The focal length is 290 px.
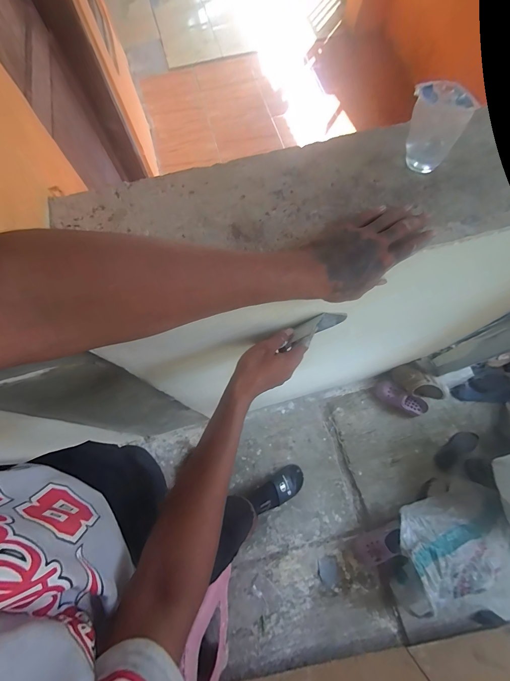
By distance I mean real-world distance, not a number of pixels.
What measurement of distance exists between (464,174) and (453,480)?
1.237 meters

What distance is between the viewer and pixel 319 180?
41.3 centimetres

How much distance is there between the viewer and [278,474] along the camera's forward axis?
4.101ft

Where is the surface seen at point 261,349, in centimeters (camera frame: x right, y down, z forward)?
(0.9, 1.3, 42.3)

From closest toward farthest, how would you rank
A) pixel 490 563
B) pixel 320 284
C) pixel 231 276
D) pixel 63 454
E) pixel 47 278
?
pixel 47 278 < pixel 231 276 < pixel 320 284 < pixel 63 454 < pixel 490 563

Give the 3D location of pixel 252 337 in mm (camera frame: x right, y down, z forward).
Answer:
(-4, -5, 482)

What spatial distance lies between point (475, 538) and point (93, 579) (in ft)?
4.212

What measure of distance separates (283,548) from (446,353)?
1009 mm

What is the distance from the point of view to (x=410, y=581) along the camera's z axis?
107.4cm

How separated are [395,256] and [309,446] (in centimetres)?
110.7

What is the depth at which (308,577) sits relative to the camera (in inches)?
44.44

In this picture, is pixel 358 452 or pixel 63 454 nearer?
pixel 63 454

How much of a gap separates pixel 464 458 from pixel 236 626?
1131 millimetres

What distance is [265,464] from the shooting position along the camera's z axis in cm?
127.2

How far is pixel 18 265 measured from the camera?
0.511ft

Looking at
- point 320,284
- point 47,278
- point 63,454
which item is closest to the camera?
point 47,278

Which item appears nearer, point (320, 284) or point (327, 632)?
point (320, 284)

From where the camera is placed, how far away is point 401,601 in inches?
42.24

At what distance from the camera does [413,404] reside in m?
1.285

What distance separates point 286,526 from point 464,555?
0.617m

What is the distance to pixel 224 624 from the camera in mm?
1008

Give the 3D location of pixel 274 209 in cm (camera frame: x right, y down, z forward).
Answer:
(2.7, -17.7, 39.4)

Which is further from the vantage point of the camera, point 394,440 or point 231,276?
point 394,440
